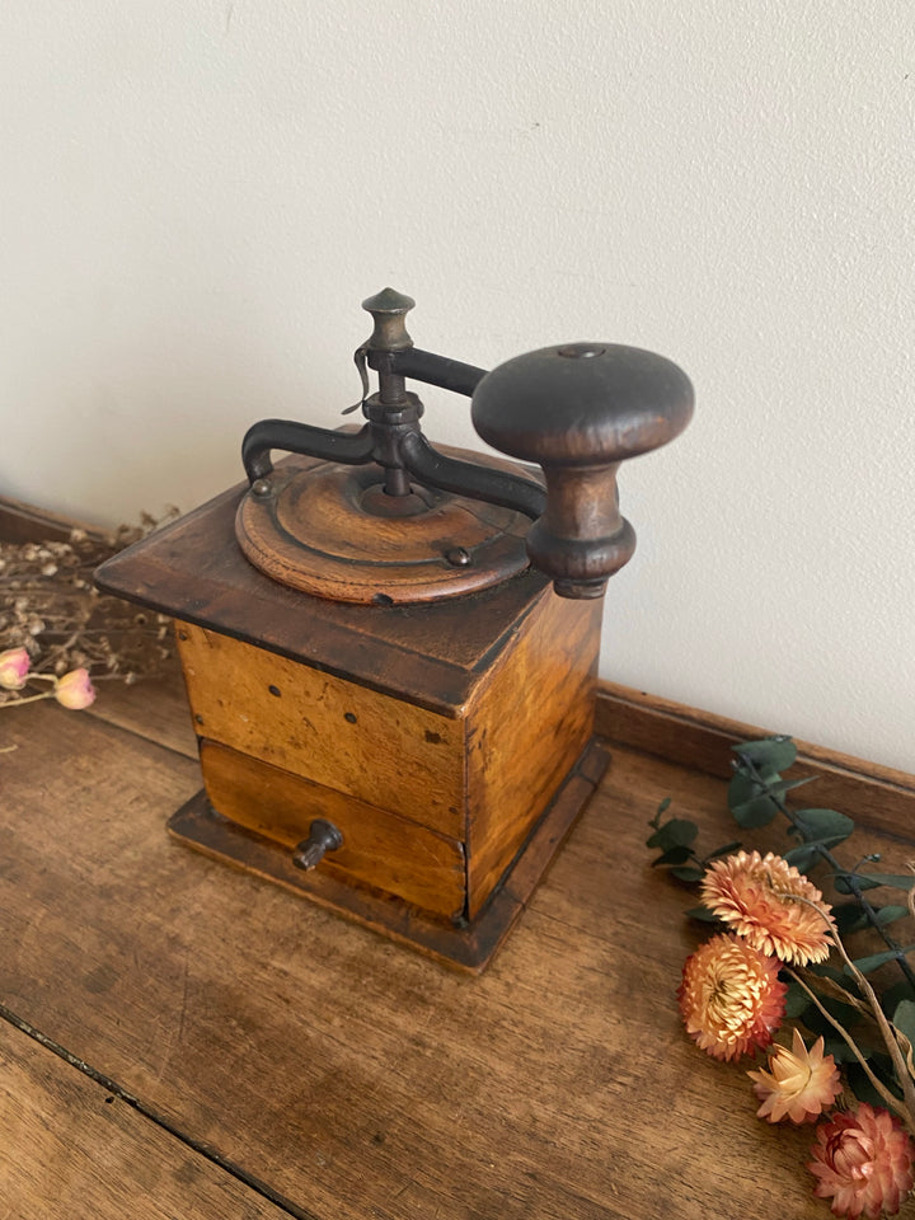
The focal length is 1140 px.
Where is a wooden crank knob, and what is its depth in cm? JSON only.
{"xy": [581, 445], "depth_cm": 30.9}
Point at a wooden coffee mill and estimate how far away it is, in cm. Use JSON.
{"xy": [407, 634], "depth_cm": 37.9}
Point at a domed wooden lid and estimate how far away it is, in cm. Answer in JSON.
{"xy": [378, 536], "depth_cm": 40.8}
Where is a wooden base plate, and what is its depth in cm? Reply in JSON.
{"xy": [390, 909], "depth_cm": 43.9}
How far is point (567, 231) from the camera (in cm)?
43.6
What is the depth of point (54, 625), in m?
0.572
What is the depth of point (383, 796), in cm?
41.3
